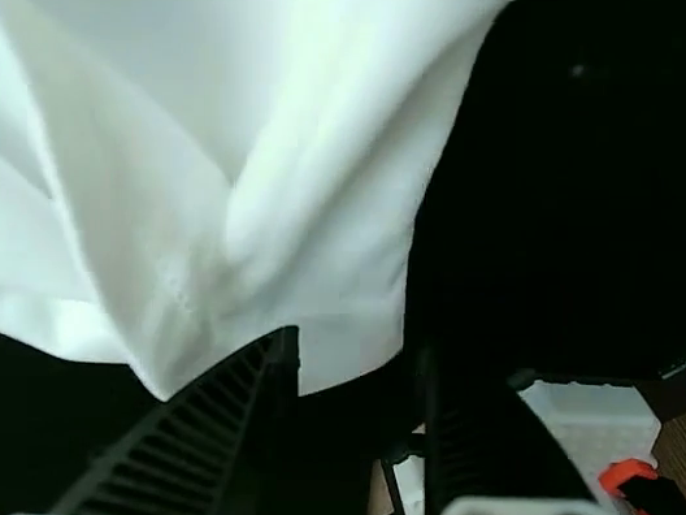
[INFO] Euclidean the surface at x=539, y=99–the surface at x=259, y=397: 8.8 centimeters.
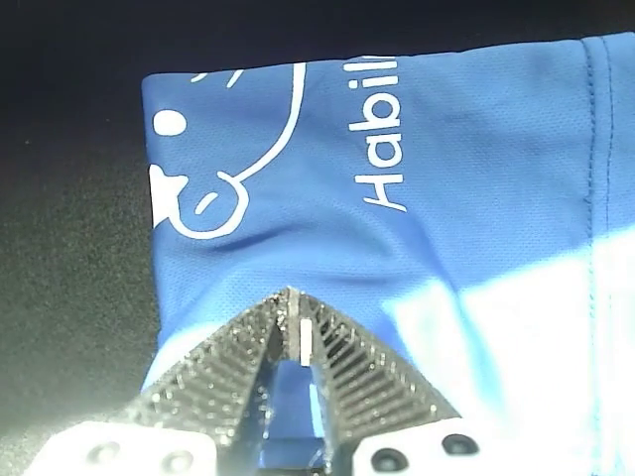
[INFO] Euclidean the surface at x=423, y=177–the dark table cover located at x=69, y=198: 15.7 centimeters.
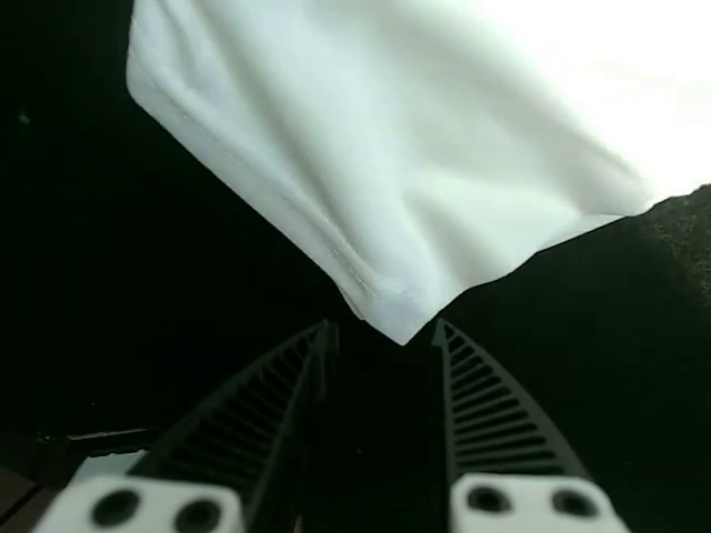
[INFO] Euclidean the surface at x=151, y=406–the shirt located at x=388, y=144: 14.8 centimeters.
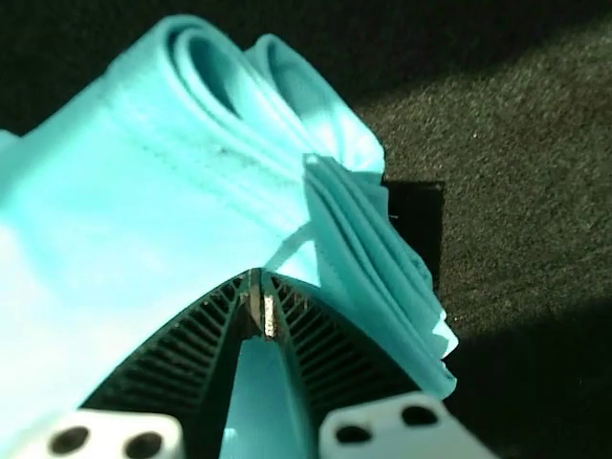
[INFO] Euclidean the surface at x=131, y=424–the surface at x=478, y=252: 11.0 centimeters.
